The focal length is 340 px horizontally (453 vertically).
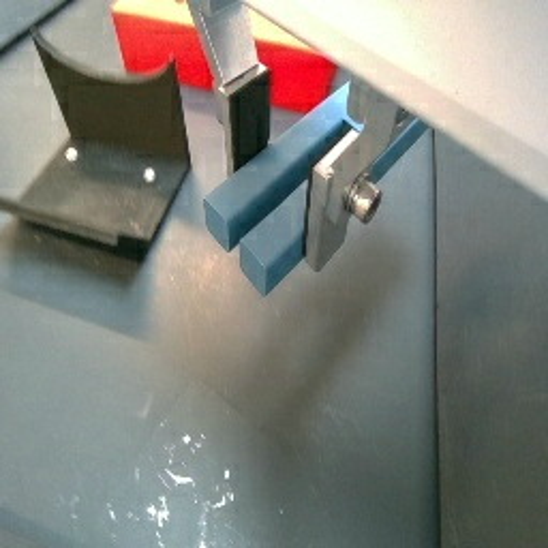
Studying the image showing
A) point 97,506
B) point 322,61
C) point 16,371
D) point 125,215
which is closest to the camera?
point 97,506

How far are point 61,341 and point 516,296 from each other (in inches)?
10.73

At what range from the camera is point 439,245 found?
0.24 m

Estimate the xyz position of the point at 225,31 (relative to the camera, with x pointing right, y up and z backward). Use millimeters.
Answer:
(-15, 65, -119)

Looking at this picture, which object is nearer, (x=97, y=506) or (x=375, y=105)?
(x=375, y=105)

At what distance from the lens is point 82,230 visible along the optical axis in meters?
0.21

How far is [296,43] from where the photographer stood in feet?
1.00

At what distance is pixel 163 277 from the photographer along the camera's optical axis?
239 millimetres

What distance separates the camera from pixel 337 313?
0.23 m

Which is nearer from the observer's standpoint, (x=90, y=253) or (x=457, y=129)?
(x=457, y=129)

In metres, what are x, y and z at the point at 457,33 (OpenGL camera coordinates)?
(0.031, 0.030, -0.055)

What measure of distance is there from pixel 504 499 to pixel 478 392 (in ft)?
0.13

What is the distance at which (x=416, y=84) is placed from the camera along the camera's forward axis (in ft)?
0.20

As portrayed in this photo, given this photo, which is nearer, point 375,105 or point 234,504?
point 375,105

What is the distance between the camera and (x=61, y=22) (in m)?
0.44

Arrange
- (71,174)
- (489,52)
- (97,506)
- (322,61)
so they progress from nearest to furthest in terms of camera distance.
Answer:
(489,52) → (97,506) → (71,174) → (322,61)

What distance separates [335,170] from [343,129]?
0.07 meters

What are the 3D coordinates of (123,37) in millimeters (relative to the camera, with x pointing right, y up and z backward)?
(-155, 190, -355)

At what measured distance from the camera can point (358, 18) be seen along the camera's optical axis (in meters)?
0.07

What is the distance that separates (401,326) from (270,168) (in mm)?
132

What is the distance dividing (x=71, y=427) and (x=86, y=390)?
0.02m

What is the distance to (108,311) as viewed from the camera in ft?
0.74

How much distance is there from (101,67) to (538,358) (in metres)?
0.45
